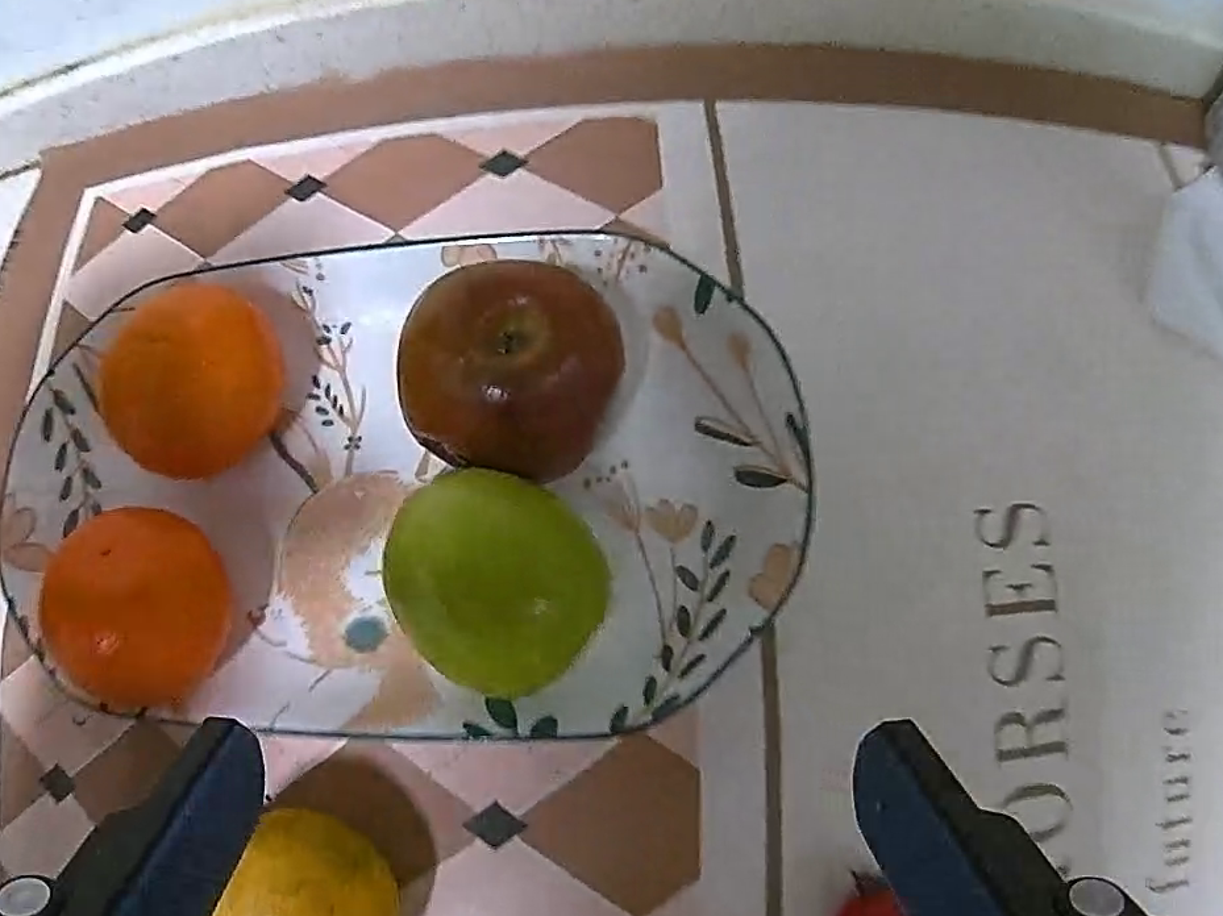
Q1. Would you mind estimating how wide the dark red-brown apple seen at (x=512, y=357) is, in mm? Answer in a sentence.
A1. The breadth of the dark red-brown apple seen at (x=512, y=357) is about 60 millimeters.

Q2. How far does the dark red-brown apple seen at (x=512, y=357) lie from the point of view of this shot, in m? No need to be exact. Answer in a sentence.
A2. The dark red-brown apple seen at (x=512, y=357) appears at a camera distance of 0.20 meters.

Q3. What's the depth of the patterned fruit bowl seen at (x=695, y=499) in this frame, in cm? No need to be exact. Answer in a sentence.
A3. The range from the camera to the patterned fruit bowl seen at (x=695, y=499) is 24 centimeters.

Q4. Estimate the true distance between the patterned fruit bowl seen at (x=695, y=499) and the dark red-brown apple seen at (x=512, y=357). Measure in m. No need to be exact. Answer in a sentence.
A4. The straight-line distance between the patterned fruit bowl seen at (x=695, y=499) and the dark red-brown apple seen at (x=512, y=357) is 0.08 meters.

